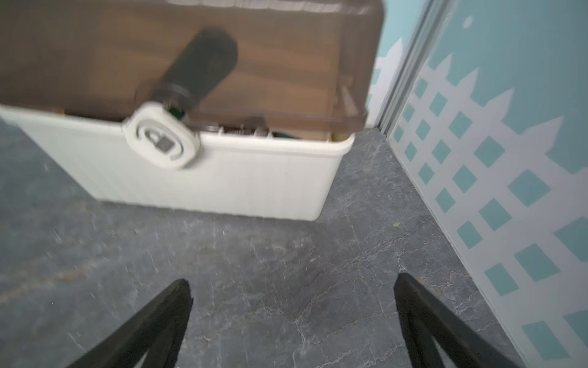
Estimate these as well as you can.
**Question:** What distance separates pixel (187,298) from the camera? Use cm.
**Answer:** Pixel (187,298) sits about 9.0 centimeters away.

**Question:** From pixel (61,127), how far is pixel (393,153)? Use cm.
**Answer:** I'd say 47.0 centimeters.

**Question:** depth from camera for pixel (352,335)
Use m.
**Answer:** Depth: 0.207 meters.

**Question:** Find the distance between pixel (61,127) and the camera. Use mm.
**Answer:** 179 millimeters.

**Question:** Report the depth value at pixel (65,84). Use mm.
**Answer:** It's roughly 163 millimeters from the lens.

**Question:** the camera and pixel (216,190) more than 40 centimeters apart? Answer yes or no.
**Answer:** No

